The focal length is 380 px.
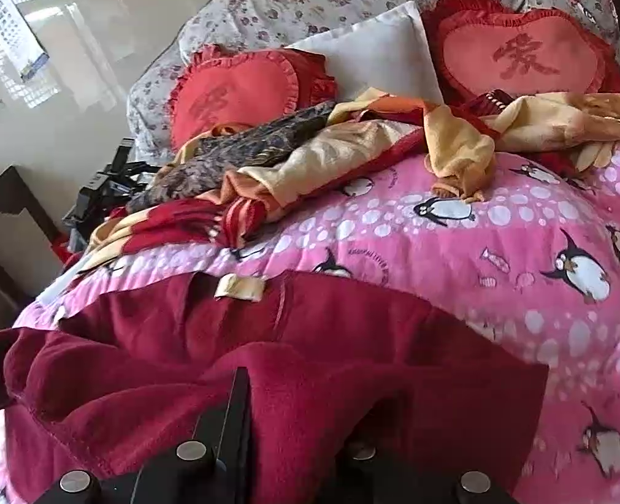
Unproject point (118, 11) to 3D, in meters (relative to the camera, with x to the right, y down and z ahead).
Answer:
(-0.612, -0.827, 0.956)

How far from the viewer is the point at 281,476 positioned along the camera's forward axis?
7.0cm

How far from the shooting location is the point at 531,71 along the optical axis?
1.800 feet

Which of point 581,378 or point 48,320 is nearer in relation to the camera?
point 581,378

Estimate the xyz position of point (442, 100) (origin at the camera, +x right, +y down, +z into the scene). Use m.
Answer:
(0.263, -0.298, 0.670)

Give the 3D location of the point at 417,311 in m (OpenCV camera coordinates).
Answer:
(0.064, 0.034, 0.215)

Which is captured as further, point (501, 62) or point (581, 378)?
point (501, 62)

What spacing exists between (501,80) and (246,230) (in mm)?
564

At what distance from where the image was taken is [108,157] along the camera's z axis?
4.403 feet

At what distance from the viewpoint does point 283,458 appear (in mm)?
74

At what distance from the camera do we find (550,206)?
25.3cm

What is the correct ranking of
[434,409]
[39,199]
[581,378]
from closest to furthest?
[434,409] → [581,378] → [39,199]

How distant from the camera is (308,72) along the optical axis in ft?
2.035

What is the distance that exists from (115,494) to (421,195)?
12.51 inches

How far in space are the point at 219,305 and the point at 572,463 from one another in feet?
0.919

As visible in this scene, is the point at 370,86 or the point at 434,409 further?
the point at 370,86

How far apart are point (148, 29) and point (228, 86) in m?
0.638

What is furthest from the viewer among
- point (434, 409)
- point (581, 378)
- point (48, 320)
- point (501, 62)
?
point (501, 62)

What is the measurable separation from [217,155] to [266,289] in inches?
9.18

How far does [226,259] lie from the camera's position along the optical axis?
364mm

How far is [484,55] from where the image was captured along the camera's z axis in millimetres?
605

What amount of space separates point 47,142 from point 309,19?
126.6 centimetres

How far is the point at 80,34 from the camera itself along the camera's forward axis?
1.000 m
